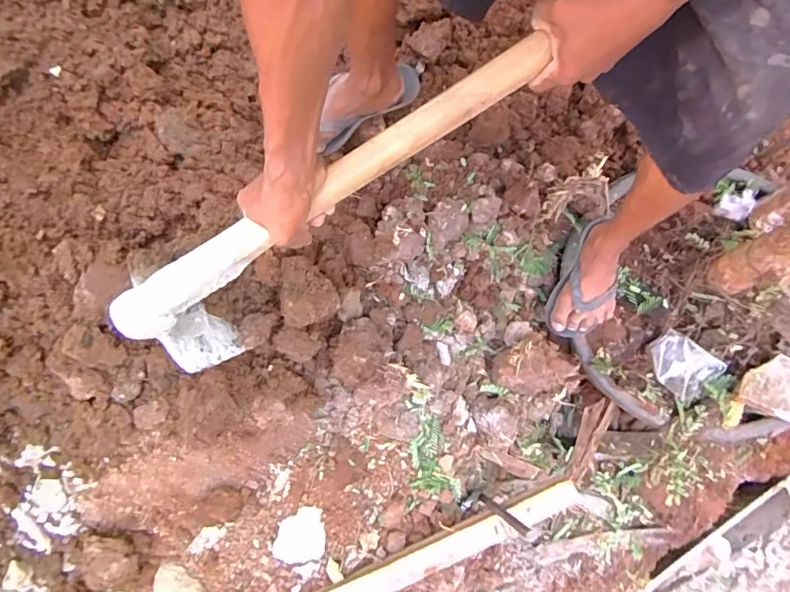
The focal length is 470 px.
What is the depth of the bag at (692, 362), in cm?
84.9
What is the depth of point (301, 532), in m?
0.788
